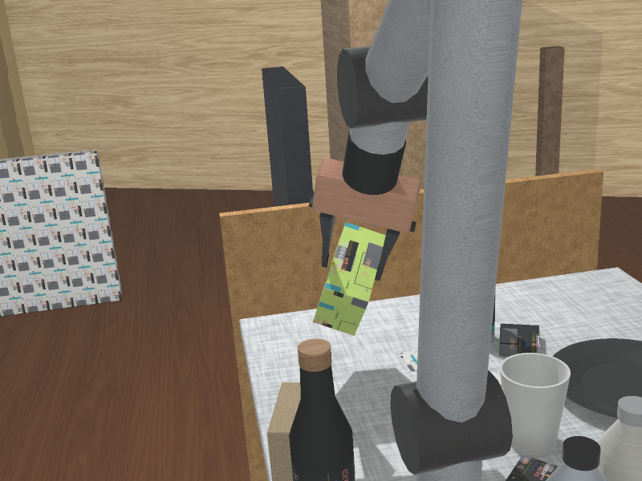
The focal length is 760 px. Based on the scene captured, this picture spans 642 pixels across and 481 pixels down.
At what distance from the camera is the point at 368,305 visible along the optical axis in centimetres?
128.5

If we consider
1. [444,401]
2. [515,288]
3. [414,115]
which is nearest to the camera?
[444,401]

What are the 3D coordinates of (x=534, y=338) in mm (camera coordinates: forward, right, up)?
(1102, 310, -142)

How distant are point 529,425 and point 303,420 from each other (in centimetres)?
30.9

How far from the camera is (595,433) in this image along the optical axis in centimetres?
91.6

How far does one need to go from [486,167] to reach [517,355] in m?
0.41

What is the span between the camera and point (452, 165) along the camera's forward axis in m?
0.57

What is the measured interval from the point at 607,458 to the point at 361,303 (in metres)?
0.37

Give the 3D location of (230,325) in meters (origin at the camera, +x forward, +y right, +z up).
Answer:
(2.804, -0.333, -0.312)

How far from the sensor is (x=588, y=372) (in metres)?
1.04

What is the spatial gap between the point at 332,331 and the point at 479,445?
0.54 m

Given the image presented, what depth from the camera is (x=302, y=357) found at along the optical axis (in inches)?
26.56

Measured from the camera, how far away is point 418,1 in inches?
23.39

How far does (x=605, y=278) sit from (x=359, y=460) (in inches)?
25.75

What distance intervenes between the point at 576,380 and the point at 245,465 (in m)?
1.21

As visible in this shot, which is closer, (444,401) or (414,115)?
(444,401)

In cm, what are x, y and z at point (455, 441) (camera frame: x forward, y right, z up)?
(68.0, 12.0, -18.0)

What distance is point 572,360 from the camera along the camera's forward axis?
105.3cm

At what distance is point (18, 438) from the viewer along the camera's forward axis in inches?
86.72

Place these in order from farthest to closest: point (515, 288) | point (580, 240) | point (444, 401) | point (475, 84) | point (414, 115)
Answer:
point (580, 240) → point (515, 288) → point (414, 115) → point (444, 401) → point (475, 84)

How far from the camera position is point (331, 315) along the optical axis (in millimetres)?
1003

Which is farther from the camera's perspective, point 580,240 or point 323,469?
point 580,240
